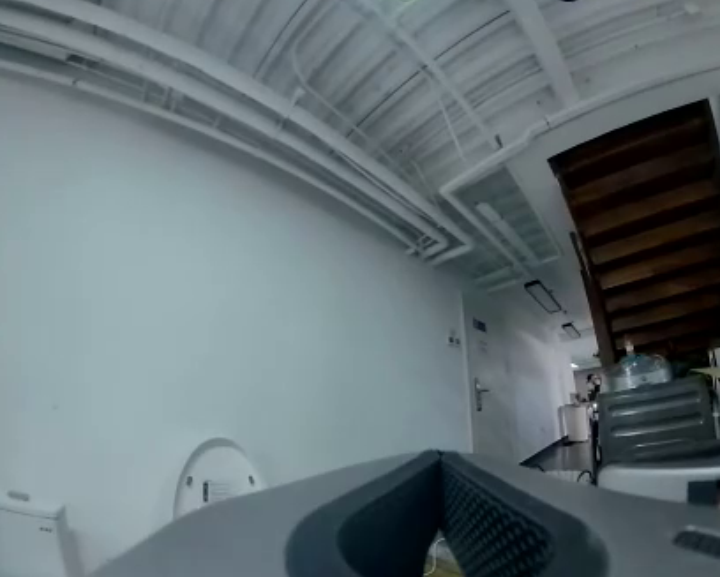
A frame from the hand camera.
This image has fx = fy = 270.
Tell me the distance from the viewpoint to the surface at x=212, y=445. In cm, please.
98cm
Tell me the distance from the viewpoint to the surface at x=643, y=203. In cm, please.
125cm
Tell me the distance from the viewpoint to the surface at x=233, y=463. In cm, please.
99cm
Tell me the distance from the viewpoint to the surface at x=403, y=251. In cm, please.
232cm
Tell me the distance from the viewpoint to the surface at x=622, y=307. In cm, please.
163cm
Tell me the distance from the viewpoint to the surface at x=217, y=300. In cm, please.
127cm
